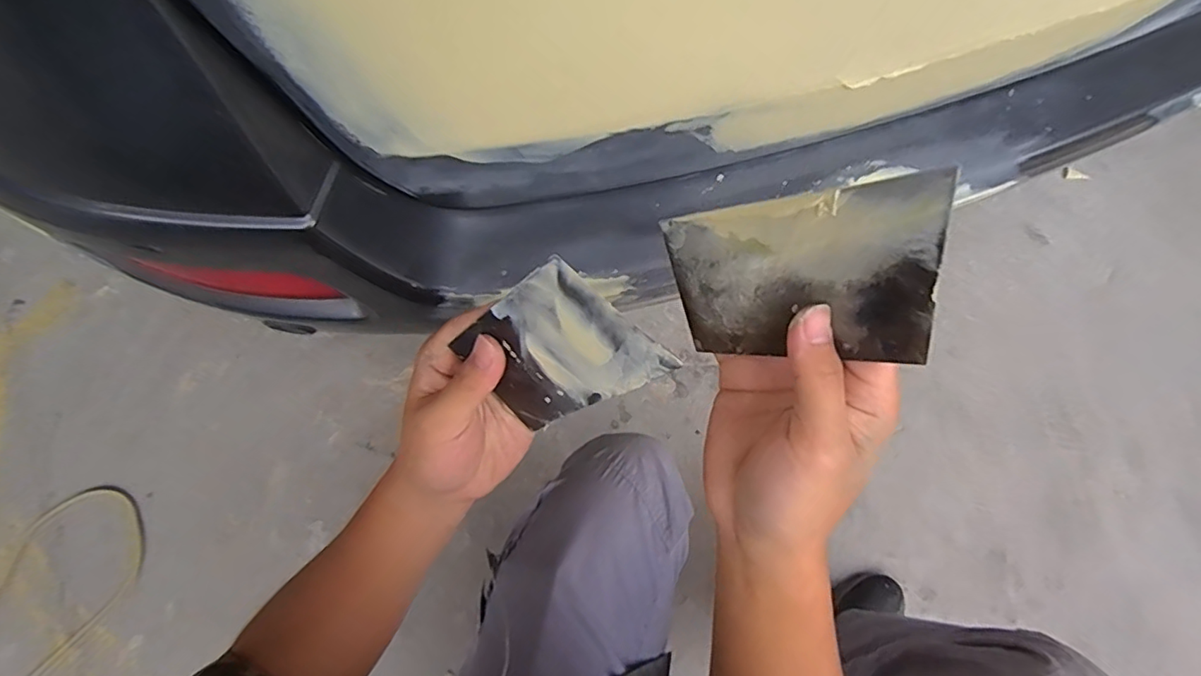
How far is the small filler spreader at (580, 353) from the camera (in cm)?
27.6
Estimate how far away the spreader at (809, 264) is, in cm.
24.8
